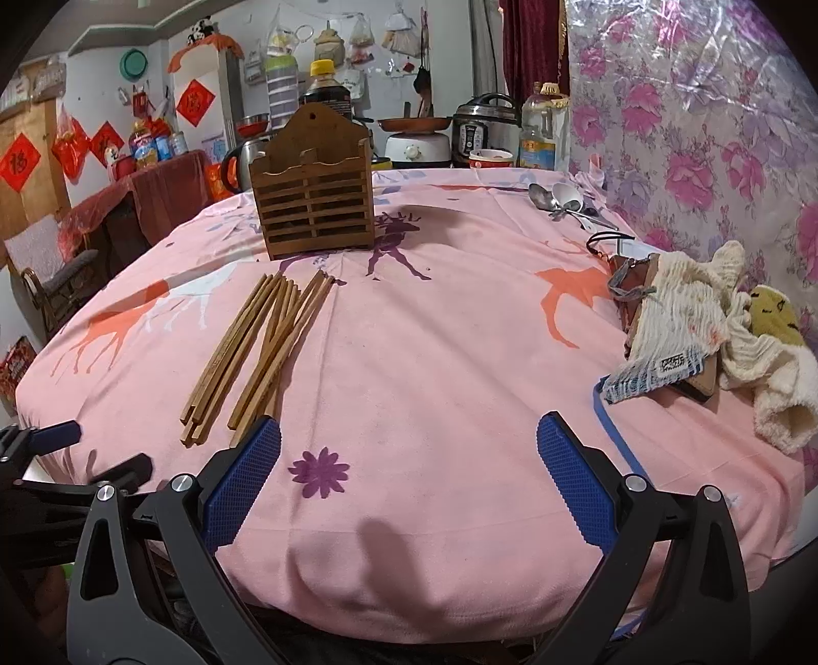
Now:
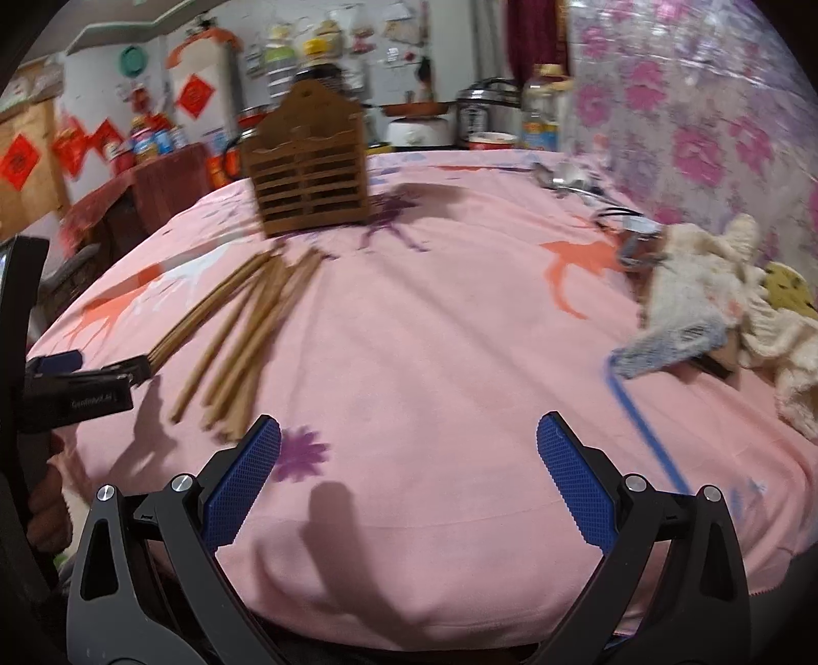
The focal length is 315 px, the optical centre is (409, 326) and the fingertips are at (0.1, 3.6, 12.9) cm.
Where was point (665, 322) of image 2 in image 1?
[649, 352]
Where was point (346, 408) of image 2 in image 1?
[364, 432]
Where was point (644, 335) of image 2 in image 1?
[629, 364]
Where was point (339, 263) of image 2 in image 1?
[348, 289]
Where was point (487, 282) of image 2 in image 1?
[488, 312]
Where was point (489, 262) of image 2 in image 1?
[489, 291]
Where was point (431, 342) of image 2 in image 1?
[439, 371]
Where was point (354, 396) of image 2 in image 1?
[370, 421]
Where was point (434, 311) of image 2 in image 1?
[440, 341]
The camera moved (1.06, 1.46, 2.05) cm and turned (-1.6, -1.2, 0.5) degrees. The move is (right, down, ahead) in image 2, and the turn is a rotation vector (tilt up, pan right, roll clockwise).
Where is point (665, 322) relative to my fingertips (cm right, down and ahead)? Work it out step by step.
In image 1: (649, 352)
Lens distortion: too large to triangulate
Depth: about 14.1 cm
Right of the camera: about 15.2 cm
Down from the camera: about -0.3 cm
From the fingertips = (right, down, depth) - fingertips = (15.2, -0.3, 14.1) - (0.1, 3.6, 12.9) = (15.1, -3.9, 1.2) cm
Between the fingers? no
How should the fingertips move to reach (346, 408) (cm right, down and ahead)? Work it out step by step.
In image 1: (364, 432)
Lens distortion: small
Without the rotation = (364, 432) rotated by (1.6, 1.2, -0.5) degrees = (372, 422)
Parallax in x = 372 - 346 = 26 px
Pixels from centre = 372 - 409 = -37 px
Depth = (focal length * move right - pixels from centre * move ahead) / parallax = (315 * 1.06 - (-37) * 2.05) / 26 = (333.9 - (-75.85)) / 26 = 409.75 / 26 = 15.8 cm
Right of the camera: about -3.3 cm
Down from the camera: about 4.2 cm
From the fingertips = (right, down, depth) - fingertips = (-3.3, 4.2, 15.8) - (0.1, 3.6, 12.9) = (-3.4, 0.6, 2.9) cm
Between the fingers? no
